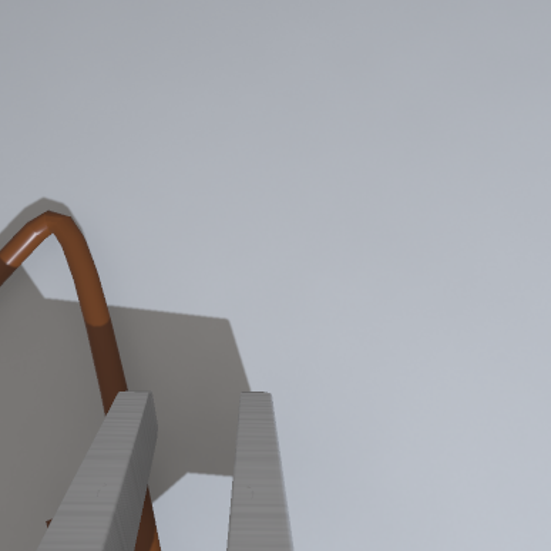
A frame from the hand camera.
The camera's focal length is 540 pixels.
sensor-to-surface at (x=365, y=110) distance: 0.134 meters
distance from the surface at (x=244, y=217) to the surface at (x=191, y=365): 0.036 meters
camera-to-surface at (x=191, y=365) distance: 0.121 meters
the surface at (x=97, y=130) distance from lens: 0.137 meters
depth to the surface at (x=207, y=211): 0.130 meters
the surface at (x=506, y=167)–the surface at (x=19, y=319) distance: 0.121 meters
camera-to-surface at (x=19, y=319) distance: 0.126 meters
